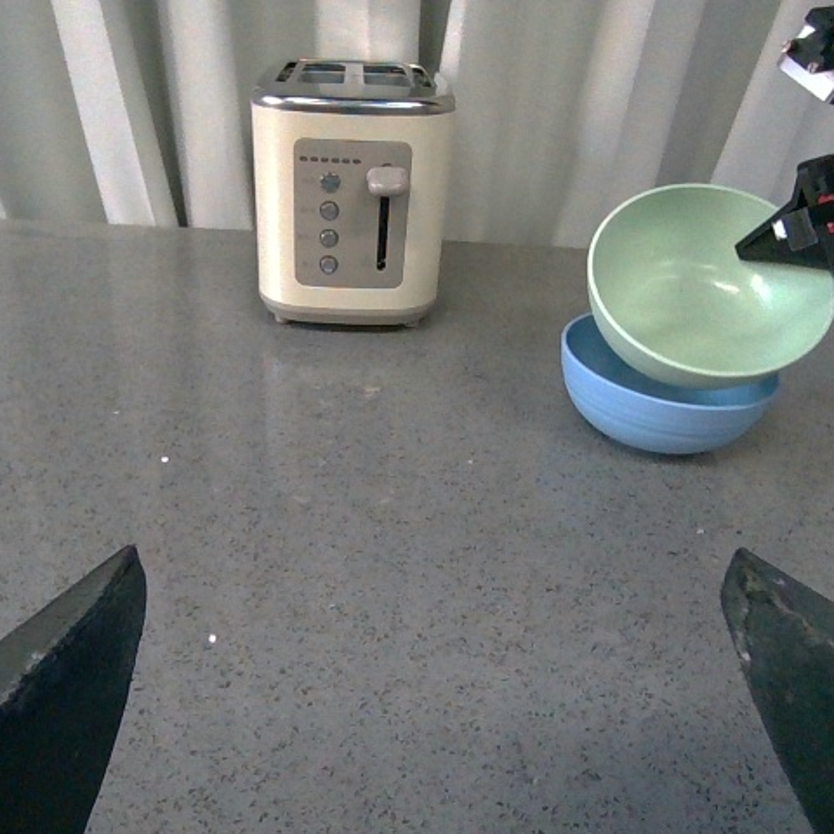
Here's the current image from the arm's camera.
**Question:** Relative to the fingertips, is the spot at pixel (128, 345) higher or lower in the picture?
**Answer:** In the picture, the spot at pixel (128, 345) appears higher than the fingertips.

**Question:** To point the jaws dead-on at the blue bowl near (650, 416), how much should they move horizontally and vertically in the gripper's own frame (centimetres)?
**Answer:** It's 16 centimetres right and 13 centimetres down in the gripper's frame.

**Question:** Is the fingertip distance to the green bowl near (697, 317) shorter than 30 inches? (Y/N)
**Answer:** Y.

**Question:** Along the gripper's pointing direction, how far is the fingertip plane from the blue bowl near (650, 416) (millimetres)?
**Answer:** About 279 millimetres along the axis.

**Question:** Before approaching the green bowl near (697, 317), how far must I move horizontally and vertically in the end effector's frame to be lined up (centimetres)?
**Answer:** It's 22 centimetres right and 10 centimetres down.

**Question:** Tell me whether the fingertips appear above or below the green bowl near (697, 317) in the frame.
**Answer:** The fingertips appear below the green bowl near (697, 317) in the frame.

